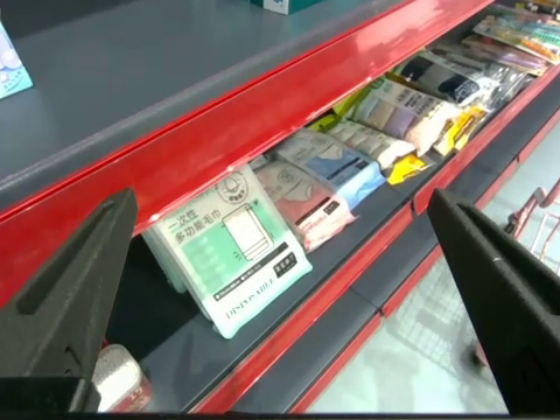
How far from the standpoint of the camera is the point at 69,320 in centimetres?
8.0

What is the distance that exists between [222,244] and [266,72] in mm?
361

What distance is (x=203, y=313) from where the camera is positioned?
549 mm

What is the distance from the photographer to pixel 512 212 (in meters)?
1.300

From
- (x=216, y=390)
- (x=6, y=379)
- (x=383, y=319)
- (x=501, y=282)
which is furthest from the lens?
(x=383, y=319)

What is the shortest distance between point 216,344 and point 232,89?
0.422 meters

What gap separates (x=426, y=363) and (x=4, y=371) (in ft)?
3.723

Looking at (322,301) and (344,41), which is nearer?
(344,41)

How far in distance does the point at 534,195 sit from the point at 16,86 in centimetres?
131.2

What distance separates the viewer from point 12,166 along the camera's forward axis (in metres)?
0.160

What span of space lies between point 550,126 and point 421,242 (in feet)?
2.845

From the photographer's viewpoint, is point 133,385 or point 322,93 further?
point 133,385

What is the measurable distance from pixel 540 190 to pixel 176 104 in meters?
1.223

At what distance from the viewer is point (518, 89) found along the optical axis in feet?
3.223

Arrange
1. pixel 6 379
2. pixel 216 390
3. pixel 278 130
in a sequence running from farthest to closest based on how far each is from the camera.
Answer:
pixel 216 390
pixel 278 130
pixel 6 379

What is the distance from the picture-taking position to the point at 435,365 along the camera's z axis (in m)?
1.037

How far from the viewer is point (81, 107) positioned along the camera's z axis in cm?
19.0

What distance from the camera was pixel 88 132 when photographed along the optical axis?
0.176 metres

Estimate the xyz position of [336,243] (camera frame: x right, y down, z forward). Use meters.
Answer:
(0.094, 0.058, 0.659)

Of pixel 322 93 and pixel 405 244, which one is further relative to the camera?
pixel 405 244

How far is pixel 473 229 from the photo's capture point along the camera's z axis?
0.364ft

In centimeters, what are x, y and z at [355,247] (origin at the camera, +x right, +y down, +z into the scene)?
(12.6, 6.6, 66.2)

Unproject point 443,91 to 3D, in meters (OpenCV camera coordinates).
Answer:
(0.336, -0.244, 0.817)
